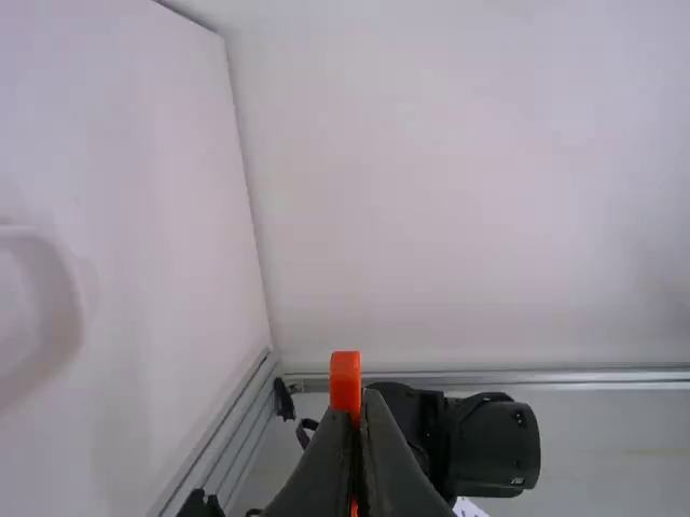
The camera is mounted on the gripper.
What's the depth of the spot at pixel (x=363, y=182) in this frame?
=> about 0.900 metres
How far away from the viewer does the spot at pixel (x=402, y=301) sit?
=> about 0.963 metres
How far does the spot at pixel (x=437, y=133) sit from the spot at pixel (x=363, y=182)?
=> about 0.180 metres
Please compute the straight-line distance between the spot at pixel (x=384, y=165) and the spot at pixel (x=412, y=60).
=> about 0.207 metres
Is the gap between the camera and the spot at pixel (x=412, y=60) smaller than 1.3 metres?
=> yes
